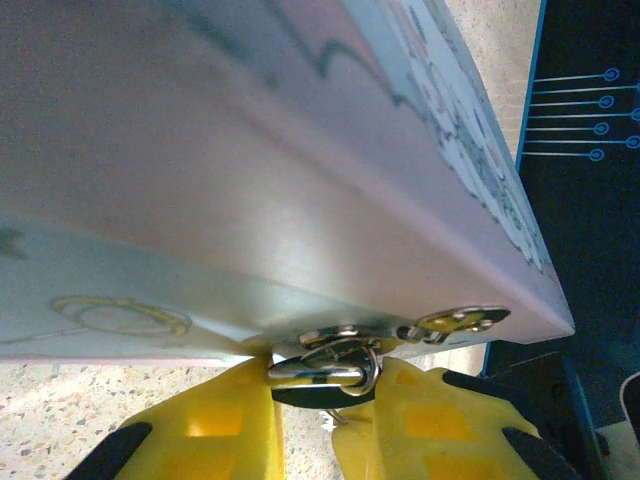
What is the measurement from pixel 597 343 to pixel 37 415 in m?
0.653

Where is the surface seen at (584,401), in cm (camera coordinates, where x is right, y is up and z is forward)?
(10.6, -6.5, 15.4)

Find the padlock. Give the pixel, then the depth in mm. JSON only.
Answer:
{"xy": [325, 371], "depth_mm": 77}

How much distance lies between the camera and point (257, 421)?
6.4 centimetres

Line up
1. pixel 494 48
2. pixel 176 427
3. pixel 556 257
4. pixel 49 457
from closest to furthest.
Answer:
pixel 176 427, pixel 49 457, pixel 494 48, pixel 556 257

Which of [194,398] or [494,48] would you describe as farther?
[494,48]

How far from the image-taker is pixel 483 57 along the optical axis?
0.388 meters

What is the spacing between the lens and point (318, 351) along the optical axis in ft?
0.258

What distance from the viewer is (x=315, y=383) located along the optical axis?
0.255ft

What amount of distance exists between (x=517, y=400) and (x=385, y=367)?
8.8 centimetres

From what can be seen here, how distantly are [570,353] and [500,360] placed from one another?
0.327 ft

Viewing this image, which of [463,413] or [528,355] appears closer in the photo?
[463,413]

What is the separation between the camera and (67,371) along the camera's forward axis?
132mm

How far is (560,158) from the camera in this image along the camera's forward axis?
0.577m

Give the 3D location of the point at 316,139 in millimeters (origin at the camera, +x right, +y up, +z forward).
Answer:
(0, 8, 33)

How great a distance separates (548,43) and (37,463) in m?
0.738

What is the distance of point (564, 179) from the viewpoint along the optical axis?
575 millimetres

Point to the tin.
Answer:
(251,200)

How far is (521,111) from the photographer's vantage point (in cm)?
53.6
